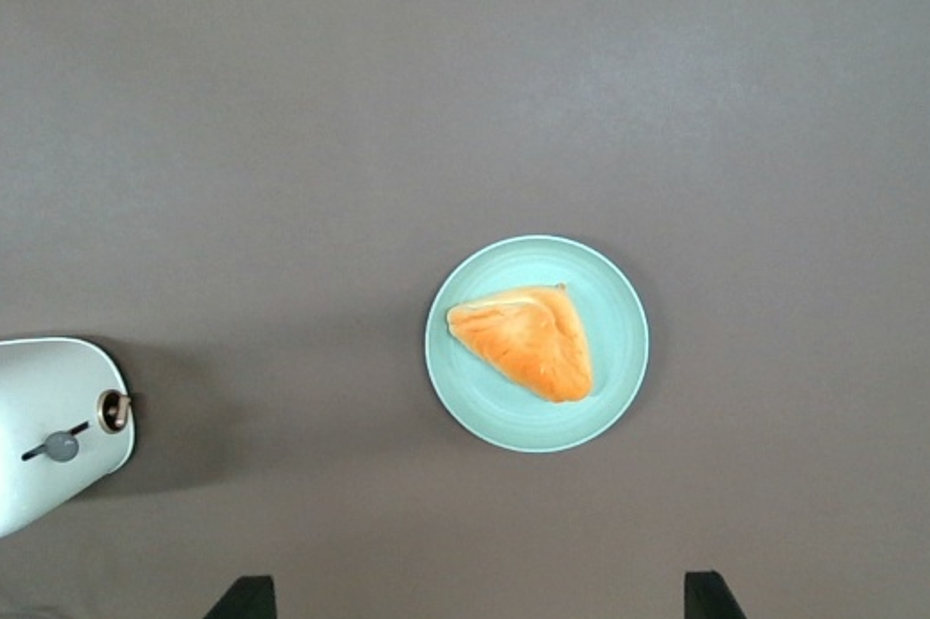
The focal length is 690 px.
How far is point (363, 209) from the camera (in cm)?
61.7
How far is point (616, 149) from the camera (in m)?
0.606
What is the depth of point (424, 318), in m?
0.637
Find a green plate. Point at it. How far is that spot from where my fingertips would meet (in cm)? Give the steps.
Where the fingertips would meet: at (486, 569), depth ≈ 15.5 cm
Green plate: at (483, 401), depth ≈ 64.0 cm
Forward = object depth - fingertip depth = 64.0 - 15.5 = 48.5 cm
Right of the fingertips ≈ -3.3 cm
Down from the fingertips ≈ 1.1 cm
Total distance = sqrt(forward^2 + right^2 + down^2) = sqrt(48.5^2 + (-3.3)^2 + 1.1^2) = 48.6 cm
